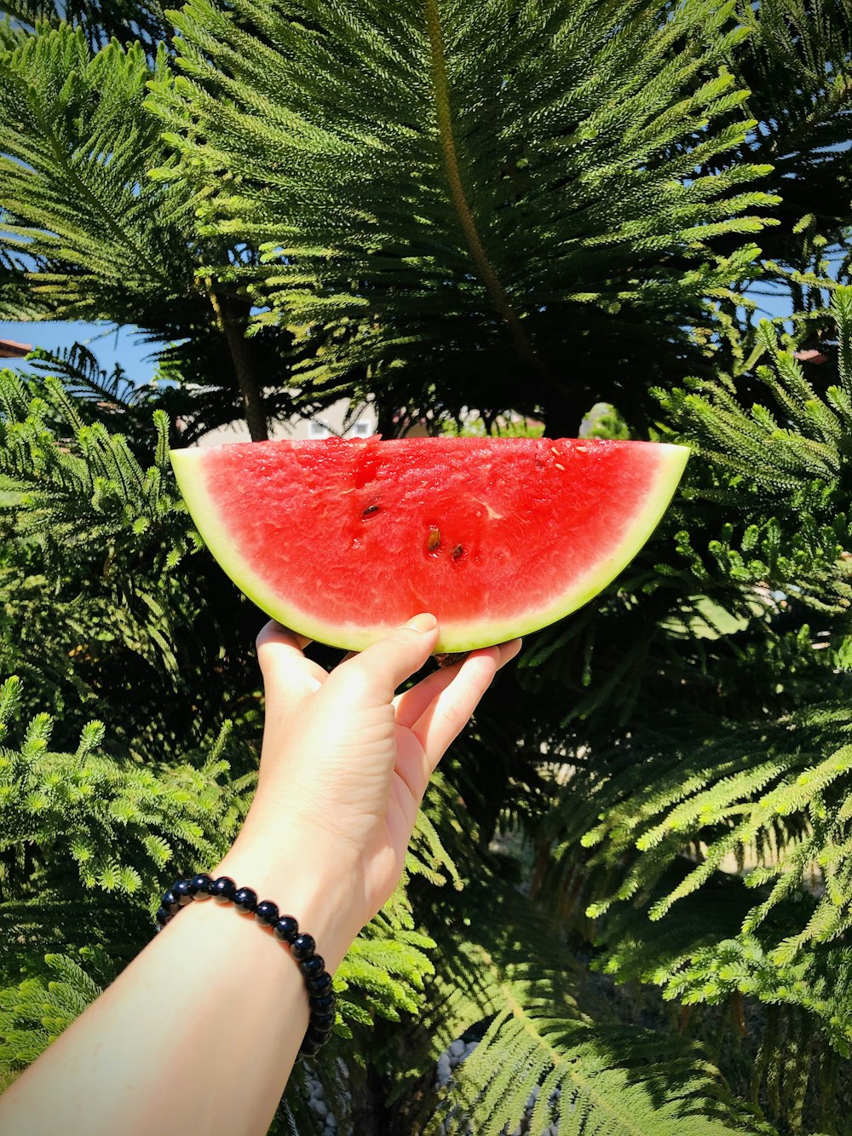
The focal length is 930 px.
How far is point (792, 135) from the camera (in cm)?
53.3
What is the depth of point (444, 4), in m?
0.369
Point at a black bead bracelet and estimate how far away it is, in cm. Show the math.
Position in the image: (281, 931)
Endpoints: (192, 877), (333, 1009)
Apparent size = sqrt((333 - 192)^2 + (1009 - 877)^2) = 193 px
Actual size ≈ 6.3 cm
Distance from the camera = focal length * actual size / apparent size = 930 * 6.3 / 193 = 30.4 cm
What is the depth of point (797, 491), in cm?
44.5
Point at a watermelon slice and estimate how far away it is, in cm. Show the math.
Position in the image: (426, 528)
Endpoints: (204, 533), (658, 519)
Apparent size = sqrt((658 - 204)^2 + (533 - 519)^2) = 454 px
Actual size ≈ 21.1 cm
Distance from the camera = focal length * actual size / apparent size = 930 * 21.1 / 454 = 43.2 cm
